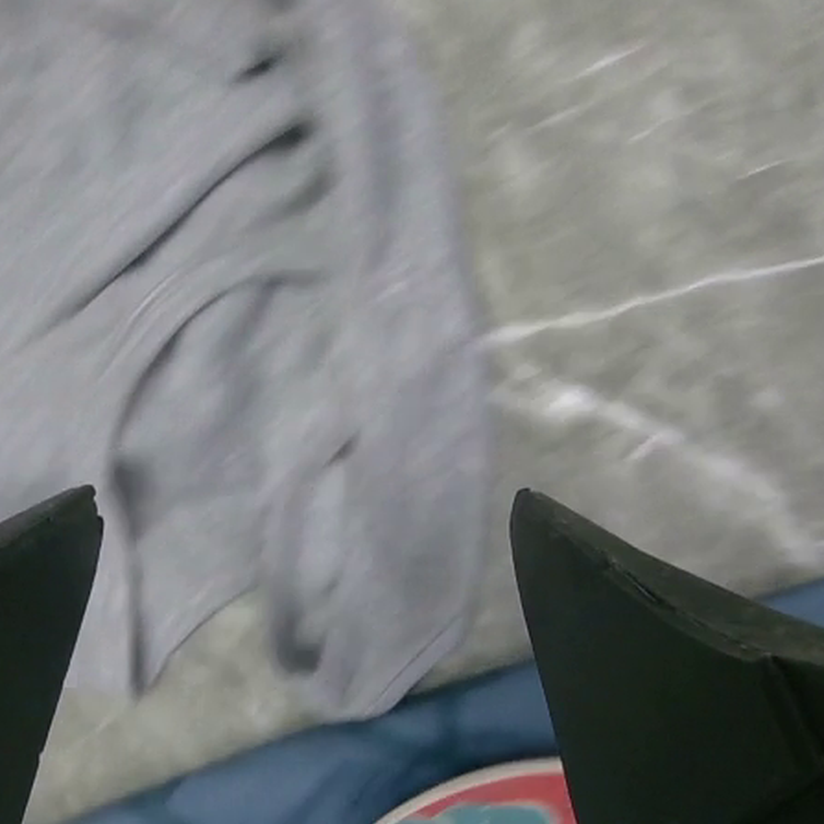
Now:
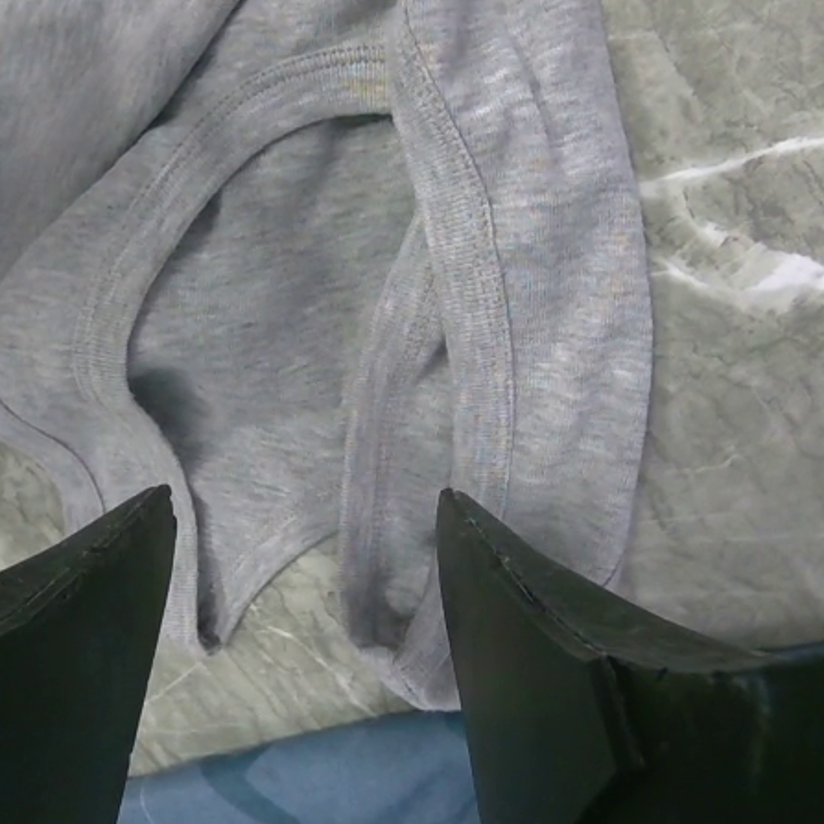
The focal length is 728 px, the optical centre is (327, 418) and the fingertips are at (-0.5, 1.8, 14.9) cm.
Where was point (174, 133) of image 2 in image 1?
[147, 280]
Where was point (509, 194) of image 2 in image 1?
[405, 343]
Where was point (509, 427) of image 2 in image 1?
[395, 501]
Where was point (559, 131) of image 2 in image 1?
[439, 304]
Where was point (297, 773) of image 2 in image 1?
[214, 796]
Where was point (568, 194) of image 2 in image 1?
[441, 345]
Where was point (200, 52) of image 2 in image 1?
[168, 225]
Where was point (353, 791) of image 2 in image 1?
[263, 803]
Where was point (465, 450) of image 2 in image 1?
[364, 519]
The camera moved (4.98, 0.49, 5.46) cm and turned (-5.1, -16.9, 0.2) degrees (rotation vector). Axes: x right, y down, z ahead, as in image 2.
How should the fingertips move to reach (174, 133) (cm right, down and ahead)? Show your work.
In image 1: (147, 280)
Lens distortion: small
With the camera's turn undone = (147, 280) rotated by (5.1, 16.9, -0.2) degrees = (363, 216)
Disparity in x = 363 - 174 = 189 px
Pixels from centre = 363 - 327 = 36 px
Depth = (focal length * move right - pixels from centre * move ahead) / disparity = (728 * 4.98 - 36 * 5.46) / 189 = (3625.44 - 196.56) / 189 = 3428.88 / 189 = 18.1 cm
Right of the camera = (x - centre x) * depth / focal length = (174 - 327) * 18.1 / 728 = -3.8 cm
Down from the camera = (y - centre y) * depth / focal length = (133 - 418) * 18.1 / 728 = -7.1 cm
From the fingertips = (right, down, depth) - fingertips = (-3.8, -7.1, 18.1) - (-0.5, 1.8, 14.9) = (-3.3, -8.9, 3.2) cm
Between the fingers? no
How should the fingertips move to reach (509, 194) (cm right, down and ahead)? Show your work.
In image 1: (405, 343)
Lens distortion: small
With the camera's turn undone = (405, 343) rotated by (5.1, 16.9, -0.2) degrees = (639, 267)
Disparity in x = 639 - 509 = 130 px
Pixels from centre = 639 - 327 = 312 px
Depth = (focal length * move right - pixels from centre * move ahead) / disparity = (728 * 4.98 - 312 * 5.46) / 130 = (3625.44 - 1703.52) / 130 = 1921.92 / 130 = 14.8 cm
Right of the camera = (x - centre x) * depth / focal length = (509 - 327) * 14.8 / 728 = 3.7 cm
Down from the camera = (y - centre y) * depth / focal length = (194 - 418) * 14.8 / 728 = -4.6 cm
From the fingertips = (right, down, depth) - fingertips = (3.7, -4.6, 14.8) - (-0.5, 1.8, 14.9) = (4.2, -6.4, -0.1) cm
Between the fingers? no
